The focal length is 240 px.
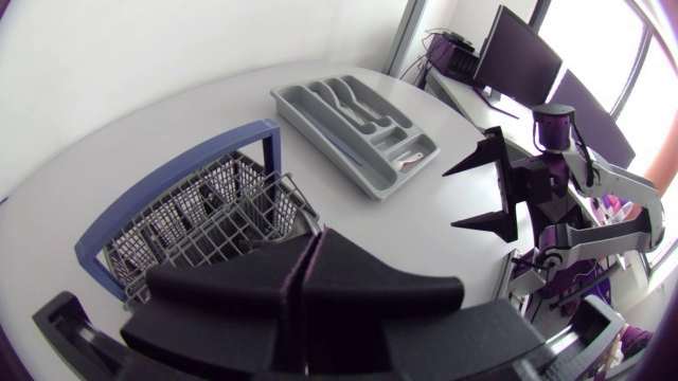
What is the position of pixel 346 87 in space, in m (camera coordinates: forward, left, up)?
(0.637, -0.049, 0.238)

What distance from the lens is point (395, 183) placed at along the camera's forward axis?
44.7cm

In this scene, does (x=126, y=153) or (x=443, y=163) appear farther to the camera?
(x=443, y=163)

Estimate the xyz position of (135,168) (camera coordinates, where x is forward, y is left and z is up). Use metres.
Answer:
(0.366, 0.389, 0.008)

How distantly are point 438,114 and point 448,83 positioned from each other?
489 mm

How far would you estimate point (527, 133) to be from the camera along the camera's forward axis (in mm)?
1021

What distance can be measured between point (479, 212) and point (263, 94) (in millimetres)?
640

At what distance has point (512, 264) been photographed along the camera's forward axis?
1.182ft

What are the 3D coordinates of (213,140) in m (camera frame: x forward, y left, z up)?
(0.168, 0.089, 0.025)

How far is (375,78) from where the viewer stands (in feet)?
2.828

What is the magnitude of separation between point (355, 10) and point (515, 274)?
3.491 ft

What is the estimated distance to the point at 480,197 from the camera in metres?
0.534

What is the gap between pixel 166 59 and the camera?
0.470 m

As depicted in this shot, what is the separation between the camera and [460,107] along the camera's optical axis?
37.17 inches

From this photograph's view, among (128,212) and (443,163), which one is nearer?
(128,212)

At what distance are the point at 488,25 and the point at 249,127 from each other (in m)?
2.263

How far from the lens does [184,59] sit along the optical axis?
0.514 metres

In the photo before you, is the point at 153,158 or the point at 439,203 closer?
the point at 153,158

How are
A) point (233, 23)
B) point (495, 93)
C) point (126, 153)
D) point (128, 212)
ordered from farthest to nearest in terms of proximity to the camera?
point (495, 93), point (233, 23), point (126, 153), point (128, 212)

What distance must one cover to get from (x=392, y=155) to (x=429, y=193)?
0.393 feet

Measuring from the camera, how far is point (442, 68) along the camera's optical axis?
1160 mm

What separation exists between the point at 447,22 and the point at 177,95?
6.944ft

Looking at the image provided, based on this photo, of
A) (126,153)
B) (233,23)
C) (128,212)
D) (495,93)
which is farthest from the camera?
(495,93)
